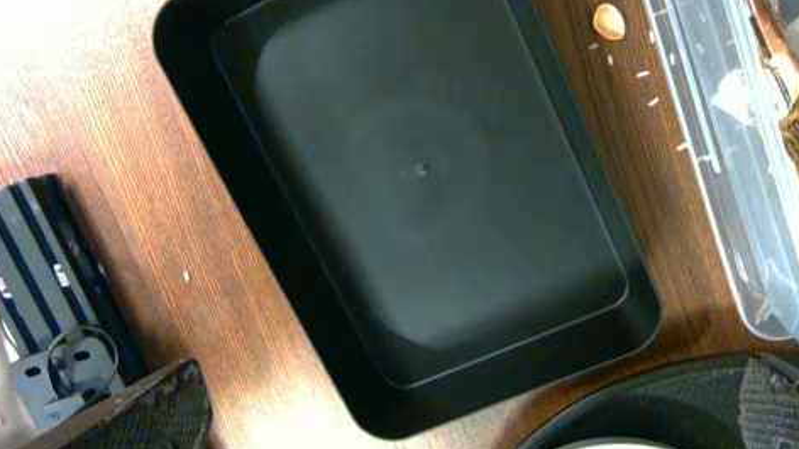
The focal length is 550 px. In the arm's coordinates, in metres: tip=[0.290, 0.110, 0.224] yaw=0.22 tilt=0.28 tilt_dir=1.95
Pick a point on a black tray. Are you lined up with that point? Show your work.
Black tray: at (359, 58)
Spot straight below the gripper: (495, 180)
Gap right in the image ~ -0.078 m
Gap up in the image ~ 0.069 m
Image right, in the arm's axes = (cos(yaw), sin(yaw)) = (cos(0.22), sin(0.22)) = (0.976, 0.218)
Image up, in the arm's axes = (-sin(yaw), cos(yaw)) = (-0.218, 0.976)
Move = gap right * image right + gap up * image up = -0.078 * (0.976, 0.218) + 0.069 * (-0.218, 0.976) = (-0.091, 0.050) m
Target = tip + move = (0.290, 0.110) + (-0.091, 0.050) = (0.199, 0.160) m
Distance to move = sqrt((-0.091)**2 + 0.050**2) = 0.104 m
Lined up (within 0.02 m)? 0.104 >= 0.02, so no
